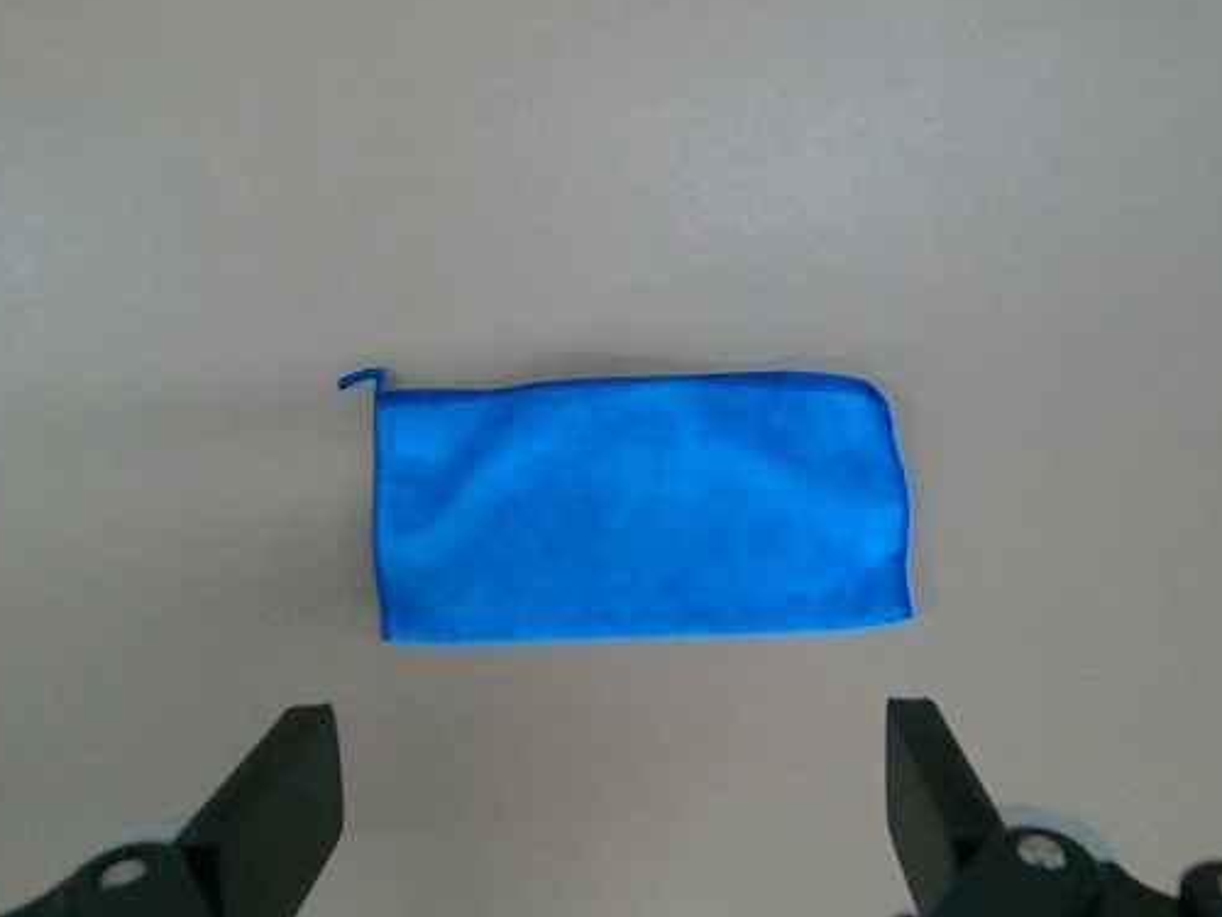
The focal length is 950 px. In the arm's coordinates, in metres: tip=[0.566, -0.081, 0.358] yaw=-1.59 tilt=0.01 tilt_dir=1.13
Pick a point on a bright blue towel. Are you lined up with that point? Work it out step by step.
Bright blue towel: at (639, 504)
Where the gripper would land: (657, 411)
Offset right in the image ≈ -0.011 m
Offset up in the image ≈ -0.053 m
Image right, in the arm's axes = (cos(yaw), sin(yaw)) = (cos(-1.59), sin(-1.59)) = (-0.019, -1.000)
Image up, in the arm's axes = (-sin(yaw), cos(yaw)) = (1.000, -0.019)
Move = offset right × image right + offset up × image up = -0.011 × (-0.019, -1.000) + (-0.053) × (1.000, -0.019) = (-0.053, 0.012) m
Target = tip + move = (0.566, -0.081) + (-0.053, 0.012) = (0.513, -0.069) m
Length of the move = √((-0.053)² + 0.012²) = 0.054 m
Lined up (within 0.02 m)? 0.054 ≥ 0.02, so no
